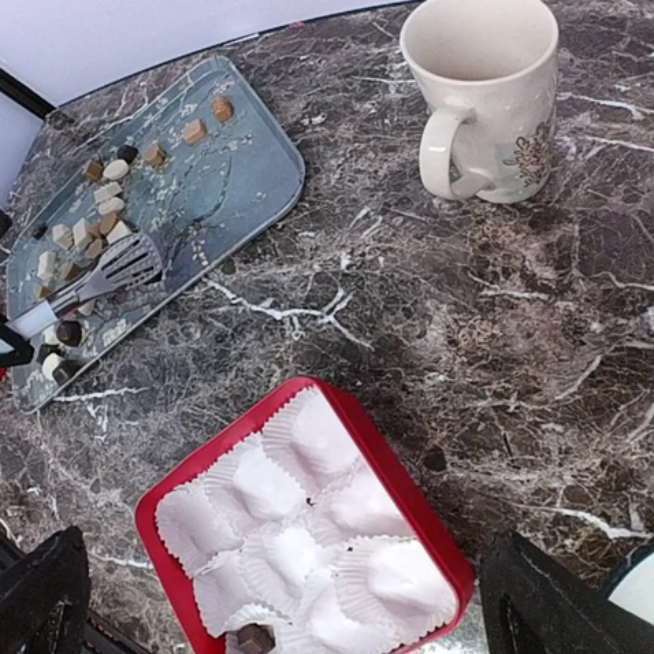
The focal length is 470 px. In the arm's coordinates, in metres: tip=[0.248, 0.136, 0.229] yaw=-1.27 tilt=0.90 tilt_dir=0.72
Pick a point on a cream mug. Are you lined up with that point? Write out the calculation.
Cream mug: at (479, 52)
Spot straight below the gripper: (442, 510)
Gap right in the image: about 0.082 m
Gap up in the image: about 0.275 m
Image right, in the arm's axes = (cos(yaw), sin(yaw)) = (cos(-1.27), sin(-1.27)) = (0.296, -0.955)
Image up, in the arm's axes = (-sin(yaw), cos(yaw)) = (0.955, 0.296)
Move = gap right * image right + gap up * image up = 0.082 * (0.296, -0.955) + 0.275 * (0.955, 0.296) = (0.287, 0.003) m
Goal = tip + move = (0.248, 0.136) + (0.287, 0.003) = (0.535, 0.139) m
Length of the move = sqrt(0.287^2 + 0.003^2) = 0.287 m
Lined up (within 0.02 m)? 0.287 >= 0.02, so no
